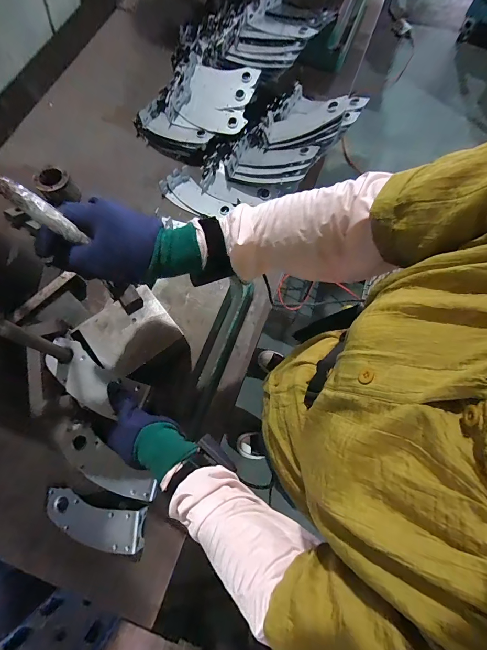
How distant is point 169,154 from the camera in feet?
2.648

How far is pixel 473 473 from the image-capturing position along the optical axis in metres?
0.175

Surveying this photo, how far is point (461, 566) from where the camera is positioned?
15.9 cm

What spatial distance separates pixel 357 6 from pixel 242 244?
1.108 metres

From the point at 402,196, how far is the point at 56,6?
5.448 feet

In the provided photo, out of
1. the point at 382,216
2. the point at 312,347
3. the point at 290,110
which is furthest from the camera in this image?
the point at 290,110

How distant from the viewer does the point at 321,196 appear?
0.328 metres

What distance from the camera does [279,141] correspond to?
0.722 metres

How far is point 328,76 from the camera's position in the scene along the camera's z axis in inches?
36.74

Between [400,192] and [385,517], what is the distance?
265 mm

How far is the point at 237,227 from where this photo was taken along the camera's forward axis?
0.332 metres

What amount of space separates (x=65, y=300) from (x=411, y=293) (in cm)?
54.7

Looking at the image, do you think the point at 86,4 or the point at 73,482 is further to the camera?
the point at 86,4

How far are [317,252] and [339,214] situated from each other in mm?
49

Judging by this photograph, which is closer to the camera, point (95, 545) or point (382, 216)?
point (382, 216)

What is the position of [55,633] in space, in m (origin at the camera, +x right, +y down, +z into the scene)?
(-0.362, 0.594, 0.593)

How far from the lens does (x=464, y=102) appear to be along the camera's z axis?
6.735 ft

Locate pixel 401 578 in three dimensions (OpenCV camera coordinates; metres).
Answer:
(0.096, 0.154, 0.187)

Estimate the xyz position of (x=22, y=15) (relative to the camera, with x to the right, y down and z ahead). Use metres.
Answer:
(-0.782, -1.092, 1.088)

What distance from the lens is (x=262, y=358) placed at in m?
1.341

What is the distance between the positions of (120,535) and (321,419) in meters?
0.433

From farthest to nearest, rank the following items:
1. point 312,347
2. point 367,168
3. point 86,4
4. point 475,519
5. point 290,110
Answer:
1. point 367,168
2. point 86,4
3. point 290,110
4. point 312,347
5. point 475,519

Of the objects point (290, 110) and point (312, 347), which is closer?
point (312, 347)
